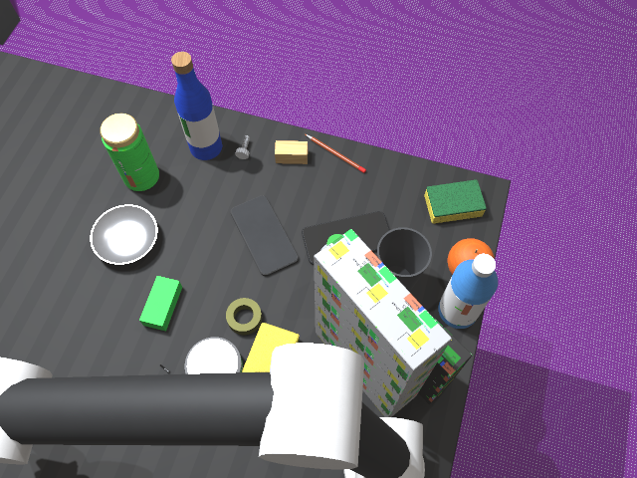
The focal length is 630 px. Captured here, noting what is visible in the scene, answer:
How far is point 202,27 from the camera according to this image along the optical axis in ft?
8.178

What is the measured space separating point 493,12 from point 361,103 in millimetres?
704

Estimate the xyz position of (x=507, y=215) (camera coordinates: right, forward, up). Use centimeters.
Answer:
(63.3, 211.5, 7.9)

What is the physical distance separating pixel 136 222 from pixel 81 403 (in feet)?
1.745

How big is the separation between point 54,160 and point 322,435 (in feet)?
2.804

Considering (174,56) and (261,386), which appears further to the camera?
(174,56)

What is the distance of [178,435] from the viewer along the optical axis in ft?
1.871

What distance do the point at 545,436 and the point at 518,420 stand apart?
8.6cm

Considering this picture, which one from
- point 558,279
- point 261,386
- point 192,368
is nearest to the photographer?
point 261,386

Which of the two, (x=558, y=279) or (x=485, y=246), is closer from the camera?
(x=485, y=246)

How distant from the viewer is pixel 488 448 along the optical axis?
5.853ft

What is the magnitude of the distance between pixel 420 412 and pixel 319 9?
1985 millimetres

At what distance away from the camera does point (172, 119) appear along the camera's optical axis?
3.902 ft

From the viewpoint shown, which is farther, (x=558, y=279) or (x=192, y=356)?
(x=558, y=279)

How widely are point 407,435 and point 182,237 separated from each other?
1.677ft

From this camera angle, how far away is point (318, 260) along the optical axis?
2.423ft

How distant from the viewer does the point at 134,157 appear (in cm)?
102.8

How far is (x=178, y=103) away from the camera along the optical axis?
1.021 m

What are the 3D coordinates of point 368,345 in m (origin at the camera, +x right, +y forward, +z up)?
(0.062, 0.774, -0.130)

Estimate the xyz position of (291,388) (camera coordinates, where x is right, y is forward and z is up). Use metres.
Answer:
(-0.023, 0.536, -0.127)

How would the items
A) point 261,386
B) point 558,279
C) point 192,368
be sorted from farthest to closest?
1. point 558,279
2. point 192,368
3. point 261,386

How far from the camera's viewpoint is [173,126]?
118.2 cm

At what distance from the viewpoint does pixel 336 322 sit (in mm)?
841
